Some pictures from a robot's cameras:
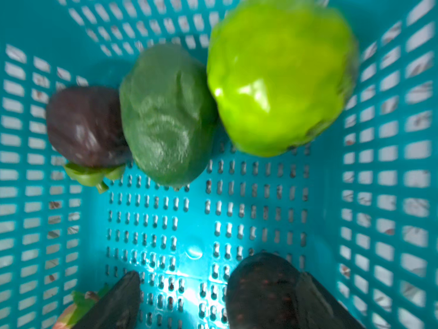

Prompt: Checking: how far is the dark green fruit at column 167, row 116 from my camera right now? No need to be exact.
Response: 10cm.

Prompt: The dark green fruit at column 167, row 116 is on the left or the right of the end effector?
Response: Left.

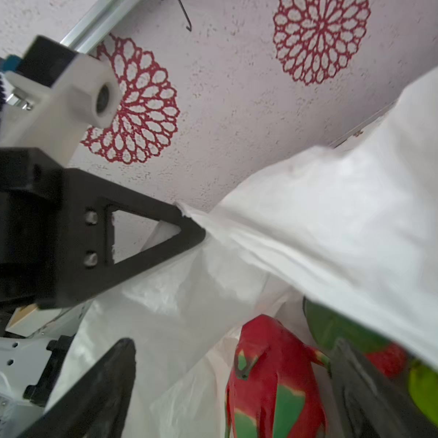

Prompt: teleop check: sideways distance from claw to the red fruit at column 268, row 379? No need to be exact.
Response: Right 3cm.

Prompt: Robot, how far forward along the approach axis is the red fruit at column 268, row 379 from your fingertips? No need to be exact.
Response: 7cm.

